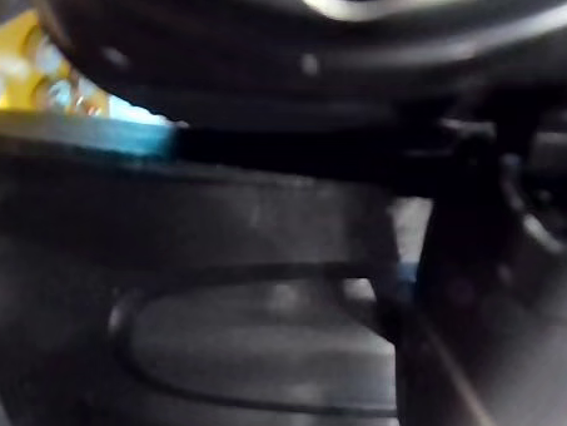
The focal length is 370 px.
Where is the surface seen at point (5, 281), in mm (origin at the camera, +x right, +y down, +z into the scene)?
(-70, 18, 105)

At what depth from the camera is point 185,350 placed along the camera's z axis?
0.10 meters

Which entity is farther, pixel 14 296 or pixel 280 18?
pixel 14 296

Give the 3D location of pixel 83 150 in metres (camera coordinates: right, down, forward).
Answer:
(-0.042, -0.013, 0.088)

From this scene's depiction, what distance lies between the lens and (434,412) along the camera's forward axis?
0.225 ft

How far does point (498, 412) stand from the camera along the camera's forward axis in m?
0.06

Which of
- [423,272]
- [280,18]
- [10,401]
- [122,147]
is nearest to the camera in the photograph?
[280,18]

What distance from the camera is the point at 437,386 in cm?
6.6

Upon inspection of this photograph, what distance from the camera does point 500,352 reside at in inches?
2.13

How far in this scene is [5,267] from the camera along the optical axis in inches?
4.06

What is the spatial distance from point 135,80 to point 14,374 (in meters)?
0.11

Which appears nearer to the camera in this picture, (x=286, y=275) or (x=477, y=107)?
(x=477, y=107)

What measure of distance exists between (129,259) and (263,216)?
0.117 ft

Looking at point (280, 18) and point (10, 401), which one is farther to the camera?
point (10, 401)

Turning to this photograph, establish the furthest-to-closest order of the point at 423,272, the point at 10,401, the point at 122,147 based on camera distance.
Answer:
the point at 10,401 > the point at 122,147 > the point at 423,272

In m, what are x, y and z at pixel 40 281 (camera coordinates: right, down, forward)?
(-0.060, 0.018, 0.103)

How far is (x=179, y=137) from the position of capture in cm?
8.6

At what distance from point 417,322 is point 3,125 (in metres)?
0.10

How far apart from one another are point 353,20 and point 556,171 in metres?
0.03

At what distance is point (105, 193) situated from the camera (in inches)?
3.60

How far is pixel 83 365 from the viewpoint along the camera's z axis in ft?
0.36

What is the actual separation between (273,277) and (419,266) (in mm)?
38
